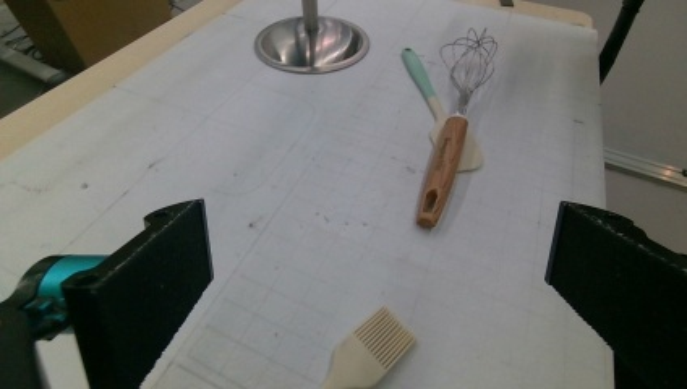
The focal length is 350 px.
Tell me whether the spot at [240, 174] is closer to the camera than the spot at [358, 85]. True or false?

true

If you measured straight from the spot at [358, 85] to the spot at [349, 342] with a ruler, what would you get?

About 28.4 cm.

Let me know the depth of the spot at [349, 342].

Its depth is about 21.5 cm.

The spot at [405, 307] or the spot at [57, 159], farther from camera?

The spot at [57, 159] is the more distant one.

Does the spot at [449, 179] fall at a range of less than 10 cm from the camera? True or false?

false

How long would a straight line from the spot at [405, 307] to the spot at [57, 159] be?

Looks like 33.2 cm.

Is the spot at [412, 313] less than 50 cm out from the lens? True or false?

true

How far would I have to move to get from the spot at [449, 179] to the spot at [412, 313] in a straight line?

Somewhere around 11.3 cm.

